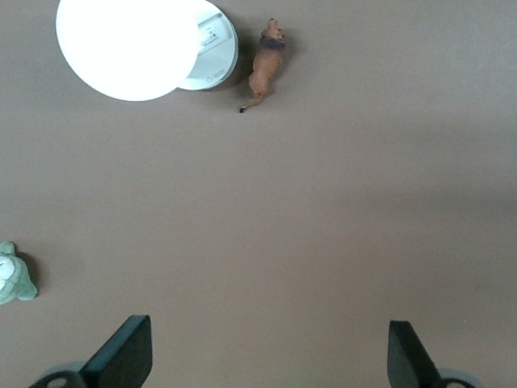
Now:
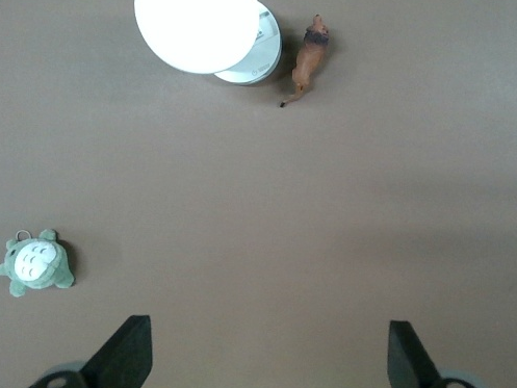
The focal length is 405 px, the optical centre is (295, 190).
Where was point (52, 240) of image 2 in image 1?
[10, 254]
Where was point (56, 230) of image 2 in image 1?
[14, 242]
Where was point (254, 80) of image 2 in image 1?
[209, 86]
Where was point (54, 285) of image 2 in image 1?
[16, 299]
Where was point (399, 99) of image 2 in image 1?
[364, 101]
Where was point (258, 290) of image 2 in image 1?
[225, 297]
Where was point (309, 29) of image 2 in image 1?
[263, 34]
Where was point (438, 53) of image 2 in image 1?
[403, 52]
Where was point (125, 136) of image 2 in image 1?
[78, 146]
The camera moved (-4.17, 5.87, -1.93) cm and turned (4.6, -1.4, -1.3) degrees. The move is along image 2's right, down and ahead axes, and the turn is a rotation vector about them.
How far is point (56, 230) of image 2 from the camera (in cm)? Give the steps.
In image 1: (14, 242)
Lens distortion: small
Corrected for the turn = (14, 242) rotated by (-4.6, 1.4, 1.3) degrees = (23, 268)
Disparity in y = 268 - 230 = 38 px
Pixels from centre = 268 - 190 = 78 px
Depth = (focal length * move down - pixels from centre * move ahead) / disparity = (405 * 5.87 - 78 * (-1.93)) / 38 = (2377.35 - (-150.54)) / 38 = 2527.89 / 38 = 66.5 cm
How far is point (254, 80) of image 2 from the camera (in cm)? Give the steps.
In image 1: (209, 86)
Lens distortion: small
Corrected for the turn = (209, 86) rotated by (-4.6, 1.4, 1.3) degrees = (223, 119)
Disparity in y = 119 - 80 = 39 px
Pixels from centre = 119 - 190 = -71 px
Depth = (focal length * move down - pixels from centre * move ahead) / disparity = (405 * 5.87 - (-71) * (-1.93)) / 39 = (2377.35 - 137.03) / 39 = 2240.32 / 39 = 57.4 cm
